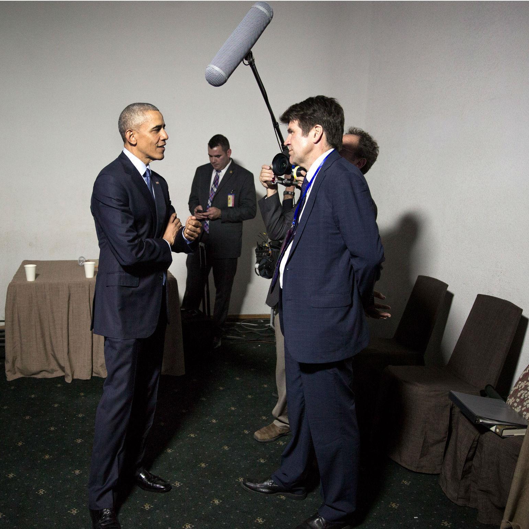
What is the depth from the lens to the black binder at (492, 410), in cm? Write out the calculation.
Opposite edges: (448, 393), (527, 424)
True size across the view ≈ 35.3 cm
Size in pixels = sqrt((527 - 448)^2 + (424 - 393)^2) = 85 px
Focal length ≈ 500 px
Depth = focal length * true size / size in pixels = 500 * 35.3 / 85 = 207.6 cm
